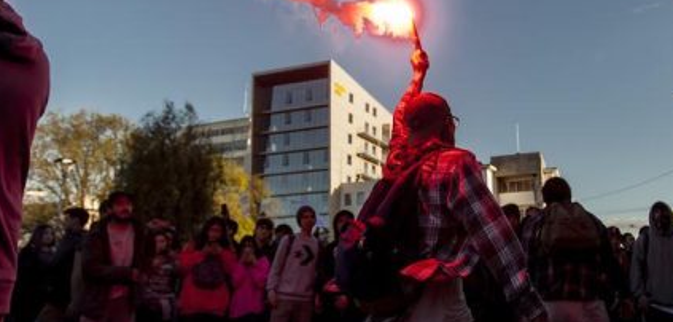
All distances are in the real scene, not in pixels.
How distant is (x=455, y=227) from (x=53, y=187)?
49.7 metres

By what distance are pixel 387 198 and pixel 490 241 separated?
0.53 metres

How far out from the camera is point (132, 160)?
45.7 metres

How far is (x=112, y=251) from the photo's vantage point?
7.12 metres

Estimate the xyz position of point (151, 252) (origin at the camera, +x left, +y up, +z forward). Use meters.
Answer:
(2.07, -1.05, 8.20)

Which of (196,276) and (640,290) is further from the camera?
(196,276)

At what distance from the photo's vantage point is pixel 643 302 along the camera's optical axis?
21.7 feet

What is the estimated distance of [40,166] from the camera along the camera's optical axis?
48074 mm

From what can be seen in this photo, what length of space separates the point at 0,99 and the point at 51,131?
49.2 m

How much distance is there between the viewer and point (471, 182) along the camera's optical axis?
310 cm

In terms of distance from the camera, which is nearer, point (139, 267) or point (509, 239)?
point (509, 239)

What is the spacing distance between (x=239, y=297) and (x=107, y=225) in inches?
94.3

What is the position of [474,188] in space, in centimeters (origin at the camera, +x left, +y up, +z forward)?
(-67, -13, 310)

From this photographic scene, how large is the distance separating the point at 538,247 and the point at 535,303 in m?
2.49

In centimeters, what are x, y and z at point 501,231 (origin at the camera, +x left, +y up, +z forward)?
(-79, -34, 306)

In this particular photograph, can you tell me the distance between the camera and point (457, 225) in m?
3.19

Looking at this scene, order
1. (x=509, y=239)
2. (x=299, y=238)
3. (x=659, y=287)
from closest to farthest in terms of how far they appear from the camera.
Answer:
1. (x=509, y=239)
2. (x=659, y=287)
3. (x=299, y=238)

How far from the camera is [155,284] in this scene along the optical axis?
30.8 feet

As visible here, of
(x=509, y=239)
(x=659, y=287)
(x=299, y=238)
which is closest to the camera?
(x=509, y=239)

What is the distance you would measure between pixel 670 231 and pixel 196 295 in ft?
19.2

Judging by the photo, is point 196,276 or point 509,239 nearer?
point 509,239

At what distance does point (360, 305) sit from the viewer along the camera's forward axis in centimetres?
313

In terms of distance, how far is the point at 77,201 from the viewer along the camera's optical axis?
49543 mm
